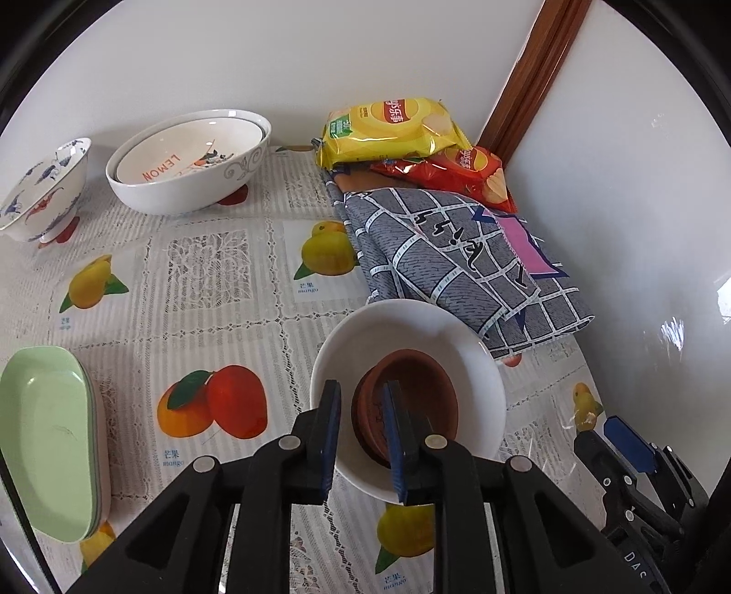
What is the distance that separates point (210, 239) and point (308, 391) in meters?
0.166

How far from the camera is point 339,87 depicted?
0.314 meters

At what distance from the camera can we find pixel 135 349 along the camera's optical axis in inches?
6.55

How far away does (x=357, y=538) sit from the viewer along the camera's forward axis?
14.5 cm

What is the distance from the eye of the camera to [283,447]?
7.5cm

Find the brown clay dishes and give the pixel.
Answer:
(414, 402)

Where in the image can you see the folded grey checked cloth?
(457,256)

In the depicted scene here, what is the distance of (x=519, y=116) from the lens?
370 millimetres

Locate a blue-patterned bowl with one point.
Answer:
(41, 188)

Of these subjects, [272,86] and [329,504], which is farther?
[272,86]

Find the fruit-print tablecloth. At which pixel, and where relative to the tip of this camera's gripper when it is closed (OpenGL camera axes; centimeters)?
(206, 274), offset (-13.3, 7.2, -8.5)

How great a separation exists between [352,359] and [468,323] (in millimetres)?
79

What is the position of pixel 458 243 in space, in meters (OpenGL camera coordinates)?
(0.096, 0.074, -0.260)

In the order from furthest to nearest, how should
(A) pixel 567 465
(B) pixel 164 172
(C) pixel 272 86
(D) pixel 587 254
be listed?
1. (D) pixel 587 254
2. (C) pixel 272 86
3. (B) pixel 164 172
4. (A) pixel 567 465

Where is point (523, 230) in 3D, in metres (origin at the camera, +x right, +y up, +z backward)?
(0.206, 0.111, -0.302)

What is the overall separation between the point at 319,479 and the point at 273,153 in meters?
0.401

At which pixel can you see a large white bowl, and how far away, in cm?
[192,165], 26.9 cm

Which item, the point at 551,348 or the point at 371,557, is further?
the point at 551,348

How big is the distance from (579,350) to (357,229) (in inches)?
12.62

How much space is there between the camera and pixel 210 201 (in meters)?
0.229

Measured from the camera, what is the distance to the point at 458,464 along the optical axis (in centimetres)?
6.7

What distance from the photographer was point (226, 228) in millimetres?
238
